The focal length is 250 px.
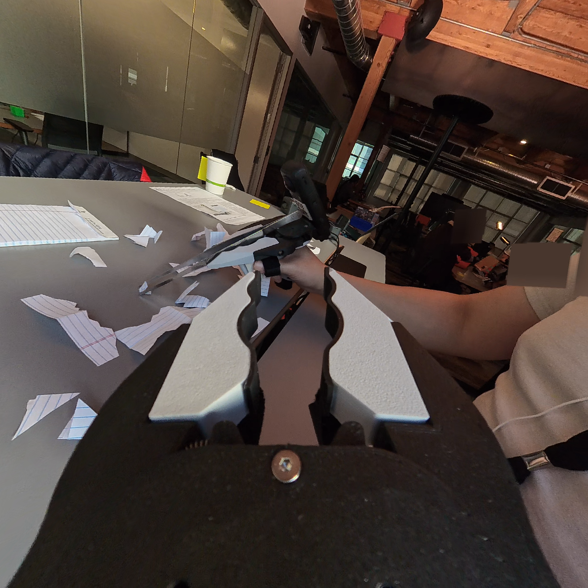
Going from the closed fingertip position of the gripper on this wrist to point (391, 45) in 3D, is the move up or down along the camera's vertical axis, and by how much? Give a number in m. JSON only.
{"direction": "up", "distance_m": 3.228}

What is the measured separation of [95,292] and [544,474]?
0.49m

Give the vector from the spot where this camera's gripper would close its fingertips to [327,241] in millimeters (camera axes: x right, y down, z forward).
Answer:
(120, -175, 731)

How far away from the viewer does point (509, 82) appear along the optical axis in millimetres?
3009

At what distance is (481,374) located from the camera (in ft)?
7.77

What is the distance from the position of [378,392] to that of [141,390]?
0.218ft

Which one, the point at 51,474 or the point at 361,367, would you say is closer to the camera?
the point at 361,367

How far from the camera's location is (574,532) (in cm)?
18.2

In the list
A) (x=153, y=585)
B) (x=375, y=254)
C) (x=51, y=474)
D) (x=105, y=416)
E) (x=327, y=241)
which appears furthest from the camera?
(x=375, y=254)

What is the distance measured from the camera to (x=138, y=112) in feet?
6.83

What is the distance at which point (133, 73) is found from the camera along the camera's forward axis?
6.290 feet

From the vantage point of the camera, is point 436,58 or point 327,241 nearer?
point 327,241

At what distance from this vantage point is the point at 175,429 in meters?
0.06

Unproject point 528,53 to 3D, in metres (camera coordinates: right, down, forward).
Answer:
(2.705, -2.775, 2.850)

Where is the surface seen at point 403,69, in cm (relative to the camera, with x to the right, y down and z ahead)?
(145.7, -297.2, 327.3)

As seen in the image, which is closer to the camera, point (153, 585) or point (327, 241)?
point (153, 585)

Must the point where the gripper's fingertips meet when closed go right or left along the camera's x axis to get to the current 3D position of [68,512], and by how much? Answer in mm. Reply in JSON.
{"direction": "left", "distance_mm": 43}

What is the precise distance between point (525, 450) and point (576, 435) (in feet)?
0.15

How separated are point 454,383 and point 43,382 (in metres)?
0.28

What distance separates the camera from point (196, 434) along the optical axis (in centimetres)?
6.3

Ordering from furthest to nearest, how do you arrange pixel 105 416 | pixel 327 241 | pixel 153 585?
pixel 327 241 → pixel 105 416 → pixel 153 585

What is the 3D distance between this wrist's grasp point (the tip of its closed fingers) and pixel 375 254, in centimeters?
88.2

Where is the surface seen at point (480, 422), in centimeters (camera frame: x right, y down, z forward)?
(4.6, 3.2, 6.1)

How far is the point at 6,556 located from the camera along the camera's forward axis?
124 millimetres

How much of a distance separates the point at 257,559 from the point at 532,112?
4780 millimetres

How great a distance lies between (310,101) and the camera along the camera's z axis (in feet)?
16.17

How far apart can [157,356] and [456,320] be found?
1.427 ft
